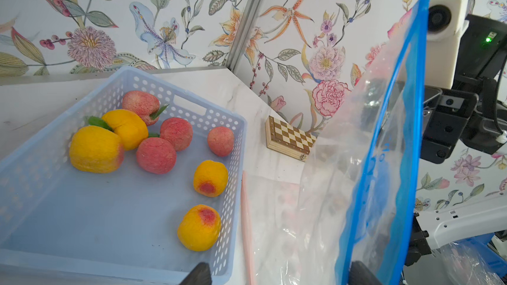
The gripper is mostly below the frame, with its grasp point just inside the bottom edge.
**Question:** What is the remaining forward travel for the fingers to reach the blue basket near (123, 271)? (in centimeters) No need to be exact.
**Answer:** 7

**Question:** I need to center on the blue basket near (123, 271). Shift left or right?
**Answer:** left

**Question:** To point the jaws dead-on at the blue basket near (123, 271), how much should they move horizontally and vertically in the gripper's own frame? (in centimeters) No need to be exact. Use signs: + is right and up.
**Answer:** -15, -9

